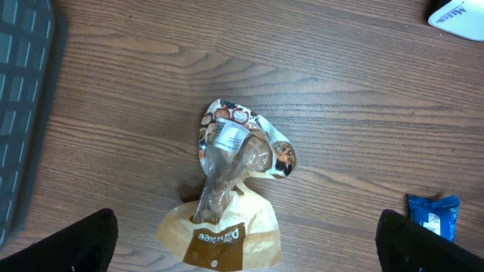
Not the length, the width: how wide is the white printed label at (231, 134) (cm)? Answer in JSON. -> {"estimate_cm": 3.4}
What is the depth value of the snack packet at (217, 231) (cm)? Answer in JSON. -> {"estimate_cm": 28.9}
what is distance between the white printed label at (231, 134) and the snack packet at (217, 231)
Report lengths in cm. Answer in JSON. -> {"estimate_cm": 11.5}
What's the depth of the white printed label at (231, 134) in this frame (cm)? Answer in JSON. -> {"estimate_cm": 29.0}
